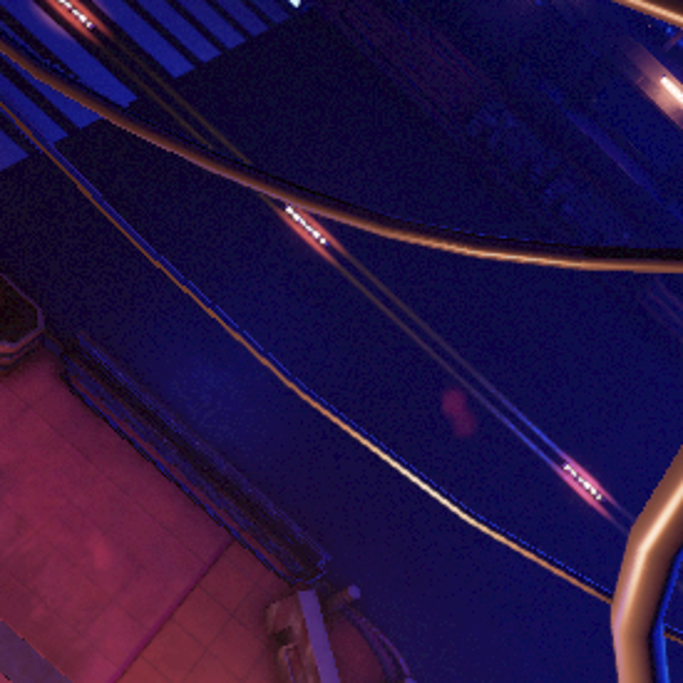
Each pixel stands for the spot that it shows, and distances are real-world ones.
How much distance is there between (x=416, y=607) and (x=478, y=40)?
17785 mm

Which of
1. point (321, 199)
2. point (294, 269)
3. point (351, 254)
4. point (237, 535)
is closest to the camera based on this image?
point (321, 199)

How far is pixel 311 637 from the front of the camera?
10.7 m

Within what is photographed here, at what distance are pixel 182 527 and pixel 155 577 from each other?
0.95 metres

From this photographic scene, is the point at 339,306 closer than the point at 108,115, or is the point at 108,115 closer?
the point at 108,115

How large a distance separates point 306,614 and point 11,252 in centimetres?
767

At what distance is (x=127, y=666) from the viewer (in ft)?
32.6

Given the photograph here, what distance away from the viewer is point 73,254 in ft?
45.3

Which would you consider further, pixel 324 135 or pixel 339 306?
pixel 324 135

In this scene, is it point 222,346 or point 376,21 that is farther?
point 376,21

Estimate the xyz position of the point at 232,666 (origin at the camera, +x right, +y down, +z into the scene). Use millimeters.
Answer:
(-1573, 4696, 10706)

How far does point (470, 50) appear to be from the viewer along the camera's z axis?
82.7ft

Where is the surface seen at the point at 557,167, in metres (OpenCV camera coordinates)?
(5.80, -4.50, 24.17)

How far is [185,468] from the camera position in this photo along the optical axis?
40.2 ft

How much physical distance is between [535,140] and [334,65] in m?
5.47

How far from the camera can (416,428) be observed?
1574cm

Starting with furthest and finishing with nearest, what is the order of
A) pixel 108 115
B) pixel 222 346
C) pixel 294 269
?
pixel 294 269
pixel 222 346
pixel 108 115

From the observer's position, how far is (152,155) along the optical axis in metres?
16.3

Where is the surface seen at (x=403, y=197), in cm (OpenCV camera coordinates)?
(133, -316, 1988)

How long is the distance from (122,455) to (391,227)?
9.64 m

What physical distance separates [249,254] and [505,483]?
6.83 metres

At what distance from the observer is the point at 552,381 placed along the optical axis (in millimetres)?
18890

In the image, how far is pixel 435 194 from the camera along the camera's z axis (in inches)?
813
